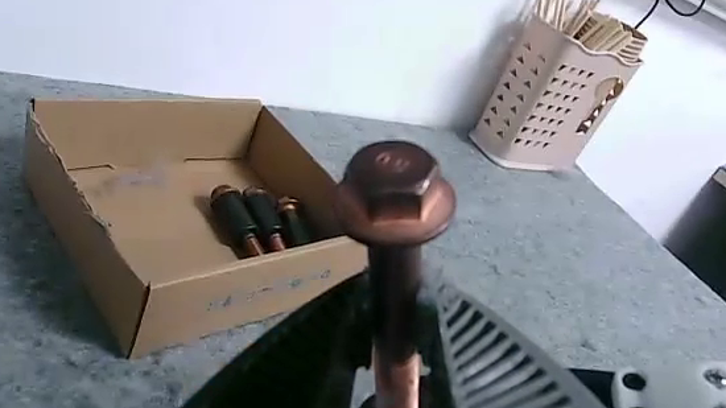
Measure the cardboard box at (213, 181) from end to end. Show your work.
True span ≈ 16.8 cm
Edge pixels: (67, 249), (298, 142)
Apparent span = √((298 - 67)² + (249 - 142)²) = 255 px
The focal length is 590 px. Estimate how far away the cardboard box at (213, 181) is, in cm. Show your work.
Depth = focal length · true span / apparent span = 590 · 16.8 / 255 = 38.9 cm
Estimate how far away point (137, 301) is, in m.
0.270
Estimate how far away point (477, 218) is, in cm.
57.0
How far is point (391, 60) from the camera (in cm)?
64.4
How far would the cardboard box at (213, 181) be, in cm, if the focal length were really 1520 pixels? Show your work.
Depth = focal length · true span / apparent span = 1520 · 16.8 / 255 = 100.1 cm
